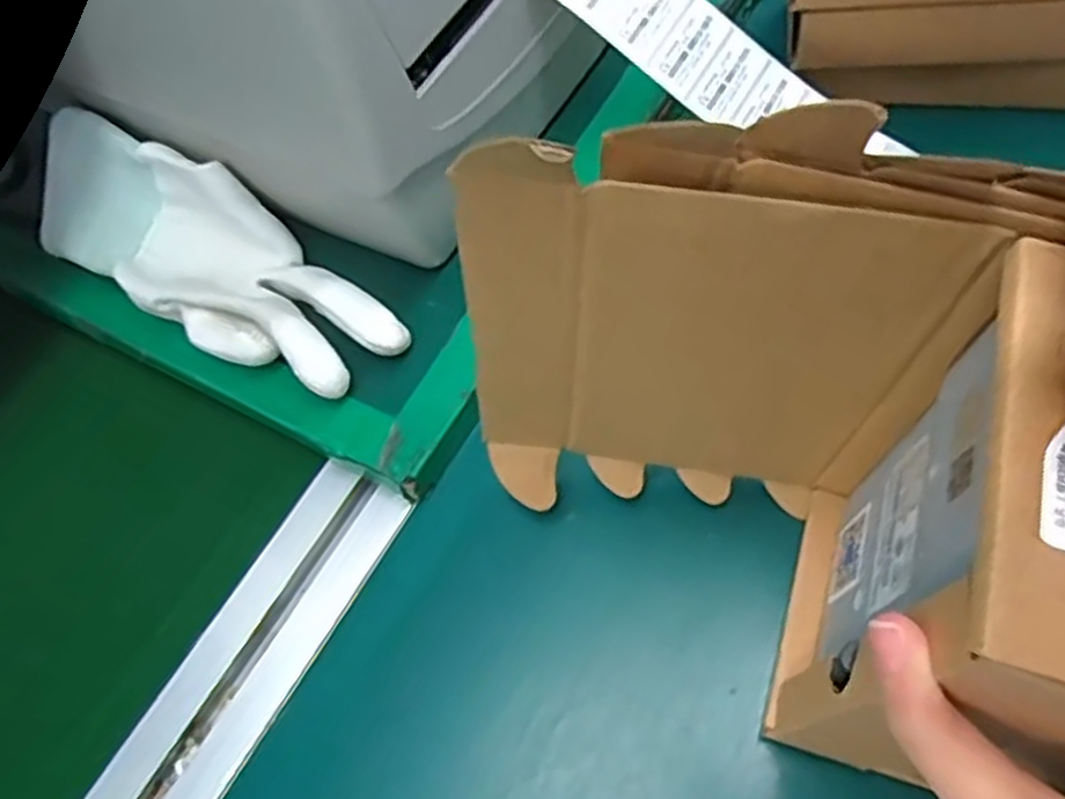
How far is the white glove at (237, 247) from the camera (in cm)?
32.3
